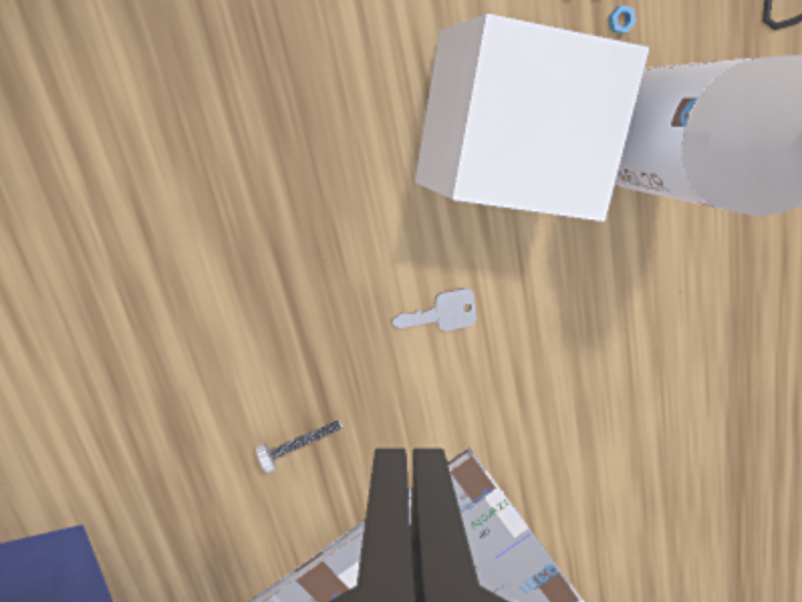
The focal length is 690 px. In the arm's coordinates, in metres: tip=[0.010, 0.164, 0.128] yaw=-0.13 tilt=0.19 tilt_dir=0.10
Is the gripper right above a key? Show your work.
Key: pixel (444, 311)
Spot straight below the gripper: (312, 268)
Error right in the picture ≈ 0.061 m
Error up in the picture ≈ -0.022 m
Picture right, in the arm's axes = (cos(yaw), sin(yaw)) = (cos(-0.13), sin(-0.13)) = (0.992, -0.130)
Picture up, in the arm's axes = (-sin(yaw), cos(yaw)) = (0.130, 0.992)
Move = error right × picture right + error up × picture up = 0.061 × (0.992, -0.130) + (-0.022) × (0.130, 0.992) = (0.058, -0.030) m
Goal = tip + move = (0.010, 0.164) + (0.058, -0.030) = (0.068, 0.134) m
Distance to move = √(0.058² + (-0.030)²) = 0.065 m
Lined up (within 0.02 m)? 0.065 ≥ 0.02, so no
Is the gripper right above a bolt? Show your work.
Bolt: pixel (297, 443)
Spot straight below the gripper: (312, 268)
Error right in the picture ≈ -0.011 m
Error up in the picture ≈ -0.083 m
Picture right, in the arm's axes = (cos(yaw), sin(yaw)) = (cos(-0.13), sin(-0.13)) = (0.992, -0.130)
Picture up, in the arm's axes = (-sin(yaw), cos(yaw)) = (0.130, 0.992)
Move = error right × picture right + error up × picture up = -0.011 × (0.992, -0.130) + (-0.083) × (0.130, 0.992) = (-0.022, -0.081) m
Goal = tip + move = (0.010, 0.164) + (-0.022, -0.081) = (-0.012, 0.083) m
Distance to move = √((-0.022)² + (-0.081)²) = 0.084 m
Lined up (within 0.02 m)? 0.084 ≥ 0.02, so no
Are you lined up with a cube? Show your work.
Cube: pixel (528, 115)
Spot straight below the gripper: (312, 268)
Error right in the picture ≈ 0.074 m
Error up in the picture ≈ 0.066 m
Picture right, in the arm's axes = (cos(yaw), sin(yaw)) = (cos(-0.13), sin(-0.13)) = (0.992, -0.130)
Picture up, in the arm's axes = (-sin(yaw), cos(yaw)) = (0.130, 0.992)
Move = error right × picture right + error up × picture up = 0.074 × (0.992, -0.130) + 0.066 × (0.130, 0.992) = (0.082, 0.056) m
Goal = tip + move = (0.010, 0.164) + (0.082, 0.056) = (0.092, 0.220) m
Distance to move = √(0.082² + 0.056²) = 0.099 m
Lined up (within 0.02 m)? 0.099 ≥ 0.02, so no
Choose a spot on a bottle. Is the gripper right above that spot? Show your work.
Bottle: pixel (760, 135)
Spot straight below the gripper: (312, 268)
Error right in the picture ≈ 0.126 m
Error up in the picture ≈ 0.061 m
Picture right, in the arm's axes = (cos(yaw), sin(yaw)) = (cos(-0.13), sin(-0.13)) = (0.992, -0.130)
Picture up, in the arm's axes = (-sin(yaw), cos(yaw)) = (0.130, 0.992)
Move = error right × picture right + error up × picture up = 0.126 × (0.992, -0.130) + 0.061 × (0.130, 0.992) = (0.133, 0.044) m
Goal = tip + move = (0.010, 0.164) + (0.133, 0.044) = (0.143, 0.208) m
Distance to move = √(0.133² + 0.044²) = 0.140 m
Lined up (within 0.02 m)? 0.140 ≥ 0.02, so no
